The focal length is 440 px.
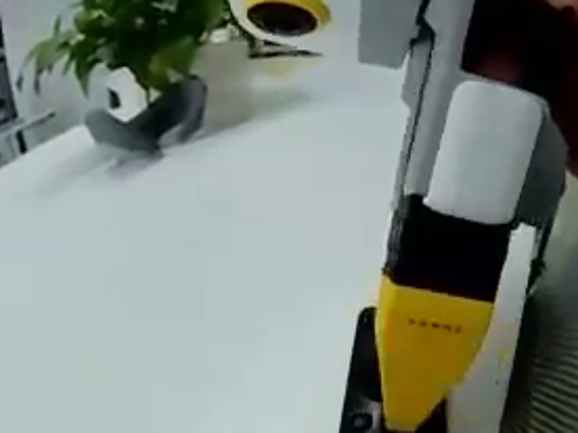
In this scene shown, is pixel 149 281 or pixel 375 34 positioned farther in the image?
pixel 149 281

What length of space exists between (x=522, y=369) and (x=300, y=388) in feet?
0.330

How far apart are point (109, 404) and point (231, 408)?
0.065m

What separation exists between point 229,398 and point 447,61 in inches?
6.09

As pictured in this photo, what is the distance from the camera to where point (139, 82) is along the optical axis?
619 millimetres

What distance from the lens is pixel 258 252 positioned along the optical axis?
0.288 m

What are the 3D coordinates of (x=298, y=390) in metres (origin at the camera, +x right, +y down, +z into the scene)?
(0.003, 0.072, 0.176)

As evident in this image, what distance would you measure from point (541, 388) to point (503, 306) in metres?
0.058

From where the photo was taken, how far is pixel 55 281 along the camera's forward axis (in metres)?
0.314

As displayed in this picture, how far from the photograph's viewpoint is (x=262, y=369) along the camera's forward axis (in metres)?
0.191

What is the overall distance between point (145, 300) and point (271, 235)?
9.5 centimetres

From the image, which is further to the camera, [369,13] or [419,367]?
[369,13]

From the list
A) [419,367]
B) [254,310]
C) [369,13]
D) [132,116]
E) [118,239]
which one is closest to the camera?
[419,367]

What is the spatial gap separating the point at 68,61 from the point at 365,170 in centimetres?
51.3

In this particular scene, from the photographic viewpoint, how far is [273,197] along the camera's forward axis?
1.204 ft

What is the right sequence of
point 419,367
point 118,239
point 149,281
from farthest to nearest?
point 118,239
point 149,281
point 419,367

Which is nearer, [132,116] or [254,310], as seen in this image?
[254,310]

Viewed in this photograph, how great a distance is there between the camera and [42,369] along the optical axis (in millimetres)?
221

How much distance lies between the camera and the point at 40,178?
65.6 centimetres

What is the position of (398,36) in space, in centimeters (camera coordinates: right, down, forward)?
(3.5, -6.8, 15.0)

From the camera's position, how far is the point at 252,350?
204 millimetres

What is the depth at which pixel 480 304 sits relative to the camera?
0.094 m

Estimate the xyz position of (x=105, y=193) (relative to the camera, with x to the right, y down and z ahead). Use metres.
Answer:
(-0.206, -0.038, 0.473)
